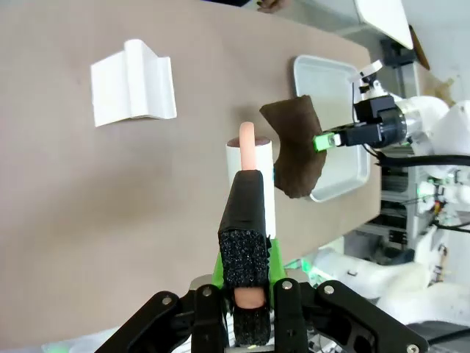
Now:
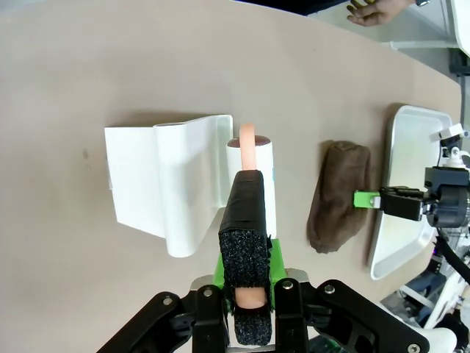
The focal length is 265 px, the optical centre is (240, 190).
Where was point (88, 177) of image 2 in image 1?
[77, 97]
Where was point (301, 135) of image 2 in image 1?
[219, 74]
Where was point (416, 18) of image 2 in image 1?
[341, 19]
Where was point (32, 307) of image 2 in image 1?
[20, 213]
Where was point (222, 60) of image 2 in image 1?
[160, 29]
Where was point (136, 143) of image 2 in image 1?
[111, 64]
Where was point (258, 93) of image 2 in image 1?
[185, 47]
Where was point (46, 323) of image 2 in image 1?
[30, 231]
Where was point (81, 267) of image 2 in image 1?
[65, 167]
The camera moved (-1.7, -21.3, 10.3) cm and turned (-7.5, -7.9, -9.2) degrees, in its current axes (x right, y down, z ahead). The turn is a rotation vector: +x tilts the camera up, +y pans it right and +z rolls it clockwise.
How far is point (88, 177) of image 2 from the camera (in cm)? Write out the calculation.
In image 1: (77, 97)
Lens distortion: too large to triangulate
Depth ≈ 24.8 cm
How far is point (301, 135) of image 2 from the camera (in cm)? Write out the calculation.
In image 1: (219, 74)
Lens distortion: too large to triangulate
Depth ≈ 34.9 cm
